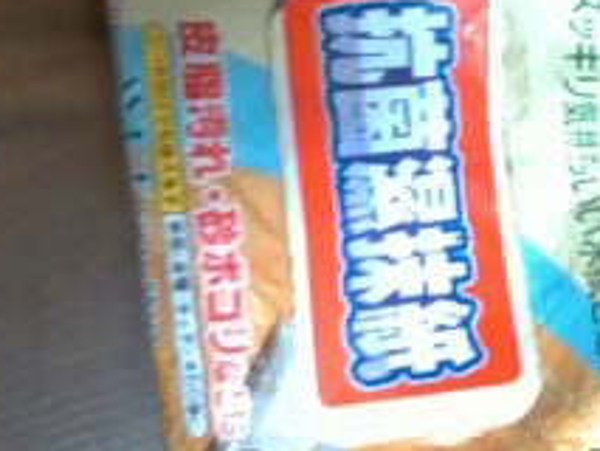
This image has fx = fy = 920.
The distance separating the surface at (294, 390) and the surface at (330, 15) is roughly 3 in.
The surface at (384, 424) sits 7 in from the camera.
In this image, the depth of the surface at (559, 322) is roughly 7 in.
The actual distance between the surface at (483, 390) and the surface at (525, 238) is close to 1 in.
